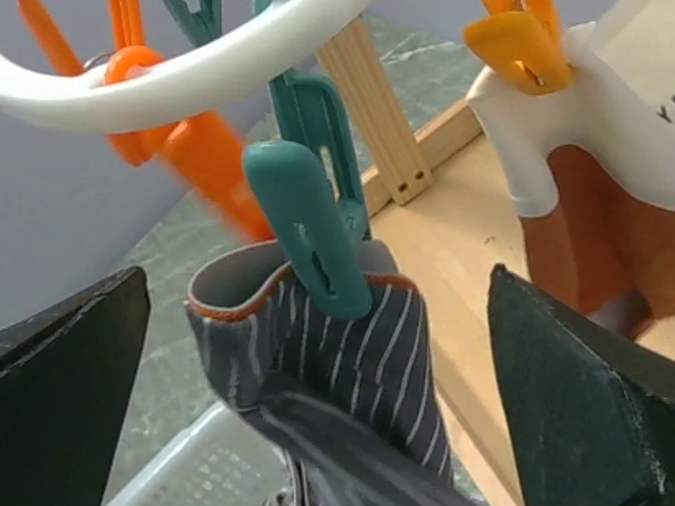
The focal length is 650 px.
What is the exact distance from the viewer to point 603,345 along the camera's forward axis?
9.7 centimetres

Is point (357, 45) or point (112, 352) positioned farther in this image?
point (357, 45)

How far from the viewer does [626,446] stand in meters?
0.078

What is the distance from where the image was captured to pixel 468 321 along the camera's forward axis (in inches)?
23.12

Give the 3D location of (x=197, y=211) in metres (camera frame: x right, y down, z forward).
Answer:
(-0.188, -0.057, 0.866)

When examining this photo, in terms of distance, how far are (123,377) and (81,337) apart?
0.025 m

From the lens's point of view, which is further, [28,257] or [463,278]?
[28,257]

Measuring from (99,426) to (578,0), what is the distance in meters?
0.608

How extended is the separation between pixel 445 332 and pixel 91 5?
1.792 feet

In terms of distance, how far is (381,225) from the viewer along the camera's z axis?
0.693 metres

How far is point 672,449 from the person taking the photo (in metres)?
0.067

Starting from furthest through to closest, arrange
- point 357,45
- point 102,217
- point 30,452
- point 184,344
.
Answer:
point 102,217 → point 184,344 → point 357,45 → point 30,452

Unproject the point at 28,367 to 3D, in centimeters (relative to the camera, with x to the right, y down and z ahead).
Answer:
(-4.4, 1.6, 9.3)

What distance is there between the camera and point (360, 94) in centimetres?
57.8

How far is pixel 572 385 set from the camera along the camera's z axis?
0.313ft

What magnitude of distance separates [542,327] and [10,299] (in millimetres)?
861

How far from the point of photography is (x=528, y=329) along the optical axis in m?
0.118
